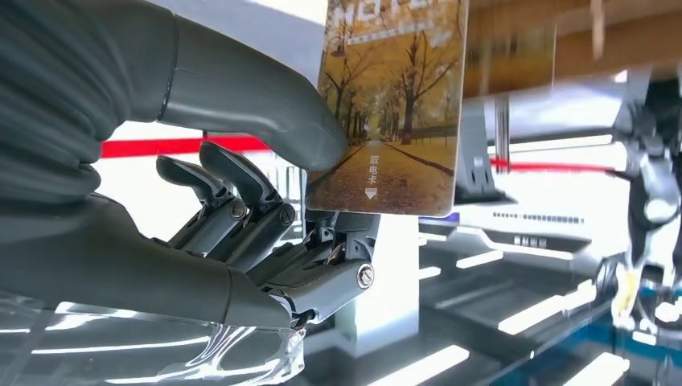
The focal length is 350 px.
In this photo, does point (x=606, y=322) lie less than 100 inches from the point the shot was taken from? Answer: No
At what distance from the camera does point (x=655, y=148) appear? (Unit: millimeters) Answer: Roughly 1441 millimeters
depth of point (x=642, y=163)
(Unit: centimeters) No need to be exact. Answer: Roughly 146 centimeters
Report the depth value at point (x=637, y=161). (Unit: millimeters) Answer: Roughly 1480 millimeters
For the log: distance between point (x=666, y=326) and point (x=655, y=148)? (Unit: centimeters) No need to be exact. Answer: Roughly 87 centimeters
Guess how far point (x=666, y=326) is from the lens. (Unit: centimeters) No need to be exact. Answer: Roughly 163 centimeters
